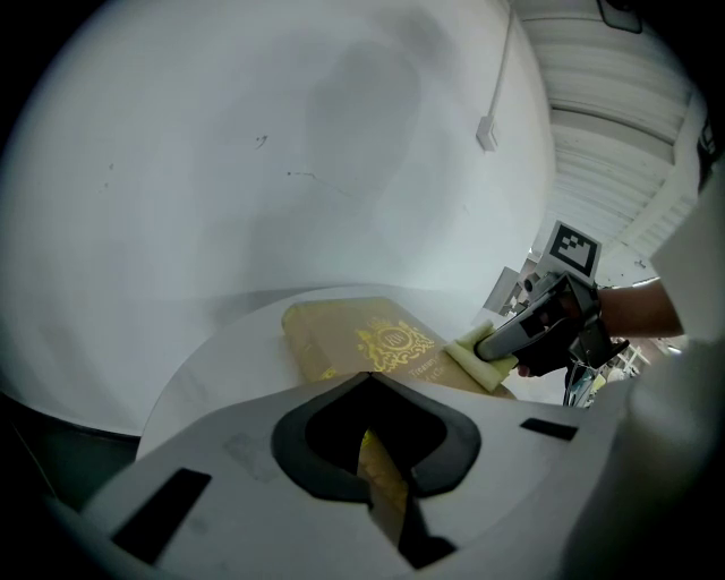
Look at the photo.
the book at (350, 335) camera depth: 15 cm
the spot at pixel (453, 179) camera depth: 40 cm
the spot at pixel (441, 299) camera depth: 57 cm
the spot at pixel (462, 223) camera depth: 53 cm
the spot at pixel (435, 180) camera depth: 38 cm
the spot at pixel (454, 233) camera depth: 53 cm
